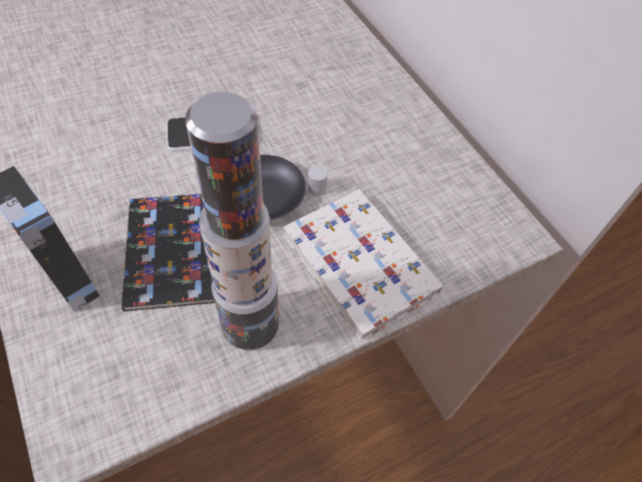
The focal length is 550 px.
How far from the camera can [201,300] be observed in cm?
71.5

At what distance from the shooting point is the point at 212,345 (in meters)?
0.69

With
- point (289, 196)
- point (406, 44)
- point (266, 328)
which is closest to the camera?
point (266, 328)

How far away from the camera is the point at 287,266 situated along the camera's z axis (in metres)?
0.76

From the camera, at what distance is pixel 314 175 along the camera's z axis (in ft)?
2.64

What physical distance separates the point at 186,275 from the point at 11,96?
1.580 ft

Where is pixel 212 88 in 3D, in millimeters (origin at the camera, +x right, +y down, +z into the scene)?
(-189, -264, 954)

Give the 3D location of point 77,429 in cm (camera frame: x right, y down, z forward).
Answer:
(-27.8, 21.5, 62.9)

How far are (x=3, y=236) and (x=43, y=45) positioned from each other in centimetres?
42.0

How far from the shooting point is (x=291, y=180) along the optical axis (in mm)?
835

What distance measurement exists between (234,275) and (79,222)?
359 mm

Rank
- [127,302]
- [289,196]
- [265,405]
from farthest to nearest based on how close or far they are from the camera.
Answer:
[265,405]
[289,196]
[127,302]

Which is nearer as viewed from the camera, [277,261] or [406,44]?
[277,261]

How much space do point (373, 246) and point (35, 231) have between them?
1.359 feet

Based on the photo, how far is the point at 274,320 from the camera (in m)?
0.66

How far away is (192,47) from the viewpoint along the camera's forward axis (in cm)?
101.3

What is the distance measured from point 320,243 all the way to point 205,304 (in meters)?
0.17

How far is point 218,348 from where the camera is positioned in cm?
69.1

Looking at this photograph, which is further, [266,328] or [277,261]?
[277,261]

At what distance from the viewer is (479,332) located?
3.932 feet

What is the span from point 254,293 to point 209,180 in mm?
184

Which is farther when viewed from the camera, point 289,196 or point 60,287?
point 289,196

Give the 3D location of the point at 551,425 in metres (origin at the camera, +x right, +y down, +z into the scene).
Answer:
(0.657, 0.526, 1.571)
